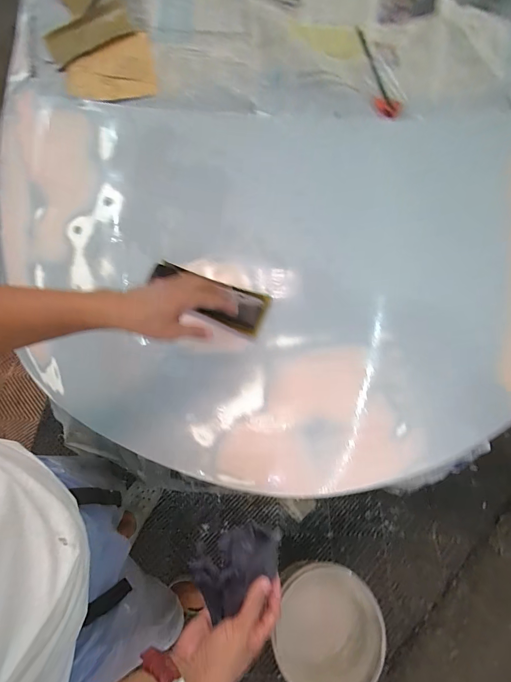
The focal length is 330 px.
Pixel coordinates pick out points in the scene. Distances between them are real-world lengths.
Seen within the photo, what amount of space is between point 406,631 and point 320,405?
105.0cm

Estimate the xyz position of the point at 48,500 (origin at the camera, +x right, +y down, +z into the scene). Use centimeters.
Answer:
(-21.8, 16.9, 34.0)

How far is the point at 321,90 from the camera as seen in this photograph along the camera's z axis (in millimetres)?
796

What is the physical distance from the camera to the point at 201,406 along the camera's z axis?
61.2cm

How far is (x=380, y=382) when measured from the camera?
0.626 m

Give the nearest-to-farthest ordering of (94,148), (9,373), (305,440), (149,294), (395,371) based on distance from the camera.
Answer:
(149,294) < (305,440) < (395,371) < (94,148) < (9,373)

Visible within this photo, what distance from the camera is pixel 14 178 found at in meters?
0.755

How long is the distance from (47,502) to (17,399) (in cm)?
133.8

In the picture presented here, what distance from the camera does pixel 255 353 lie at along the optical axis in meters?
0.622

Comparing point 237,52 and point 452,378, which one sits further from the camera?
point 237,52

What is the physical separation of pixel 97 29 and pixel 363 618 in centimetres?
172.1

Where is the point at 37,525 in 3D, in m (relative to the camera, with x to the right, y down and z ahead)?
(-0.211, 0.178, 0.310)

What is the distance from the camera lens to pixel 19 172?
761mm

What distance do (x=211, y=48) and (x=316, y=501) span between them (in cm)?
143.7

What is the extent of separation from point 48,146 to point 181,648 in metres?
0.969

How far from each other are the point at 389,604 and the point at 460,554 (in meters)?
0.331

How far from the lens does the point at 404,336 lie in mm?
679

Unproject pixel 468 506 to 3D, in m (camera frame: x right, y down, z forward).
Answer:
(0.837, 0.652, 1.280)

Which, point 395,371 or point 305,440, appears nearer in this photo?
point 305,440

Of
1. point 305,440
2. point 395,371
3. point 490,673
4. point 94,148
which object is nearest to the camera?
point 305,440

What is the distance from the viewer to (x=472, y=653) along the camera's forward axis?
1085 mm

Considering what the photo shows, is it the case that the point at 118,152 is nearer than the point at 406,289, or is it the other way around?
the point at 406,289

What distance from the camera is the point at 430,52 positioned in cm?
81.3
